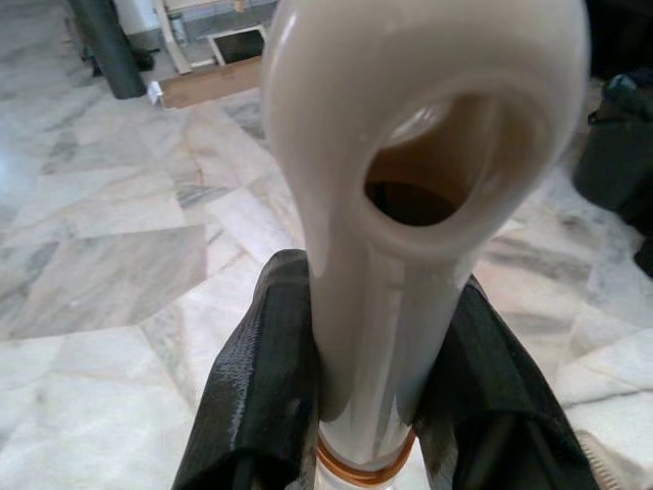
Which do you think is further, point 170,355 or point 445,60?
point 170,355

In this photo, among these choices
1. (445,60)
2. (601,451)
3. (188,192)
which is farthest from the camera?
(188,192)

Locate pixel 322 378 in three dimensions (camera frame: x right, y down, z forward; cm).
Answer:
(-0.1, 2.2, 6.9)

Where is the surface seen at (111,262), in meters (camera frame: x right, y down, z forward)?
(-0.568, 0.048, 1.072)

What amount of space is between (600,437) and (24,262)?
1.367 meters

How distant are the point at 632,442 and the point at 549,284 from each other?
34.3 cm

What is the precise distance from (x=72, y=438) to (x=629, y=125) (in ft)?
4.452

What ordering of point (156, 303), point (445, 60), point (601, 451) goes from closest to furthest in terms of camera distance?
1. point (445, 60)
2. point (601, 451)
3. point (156, 303)

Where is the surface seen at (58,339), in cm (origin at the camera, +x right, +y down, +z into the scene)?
(-61.4, 21.4, 93.1)

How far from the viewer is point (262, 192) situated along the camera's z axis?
121.8 cm

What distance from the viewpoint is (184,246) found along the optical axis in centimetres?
109.4

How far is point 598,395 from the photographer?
31.79 inches

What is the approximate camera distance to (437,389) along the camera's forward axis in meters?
0.068

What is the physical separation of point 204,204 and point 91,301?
386 millimetres

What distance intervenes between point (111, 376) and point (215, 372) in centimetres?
95.5

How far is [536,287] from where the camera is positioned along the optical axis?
3.159 ft

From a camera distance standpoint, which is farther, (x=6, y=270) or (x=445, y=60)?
(x=6, y=270)

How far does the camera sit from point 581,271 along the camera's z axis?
0.998 m

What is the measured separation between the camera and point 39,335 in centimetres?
93.9

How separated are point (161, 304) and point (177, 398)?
23.8 cm

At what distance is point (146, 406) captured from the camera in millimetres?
828

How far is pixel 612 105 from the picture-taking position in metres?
1.009

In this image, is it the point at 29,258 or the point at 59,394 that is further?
the point at 29,258
